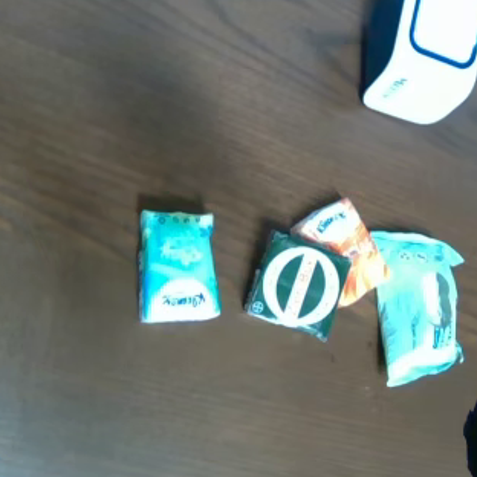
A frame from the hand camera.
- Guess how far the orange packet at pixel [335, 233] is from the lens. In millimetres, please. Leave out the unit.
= 388
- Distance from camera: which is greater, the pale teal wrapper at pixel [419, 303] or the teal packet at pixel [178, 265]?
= pale teal wrapper
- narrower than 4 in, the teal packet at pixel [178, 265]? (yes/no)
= Yes
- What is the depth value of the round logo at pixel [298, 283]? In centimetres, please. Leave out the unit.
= 35.8
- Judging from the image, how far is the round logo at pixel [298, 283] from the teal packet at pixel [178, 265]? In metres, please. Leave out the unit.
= 0.090
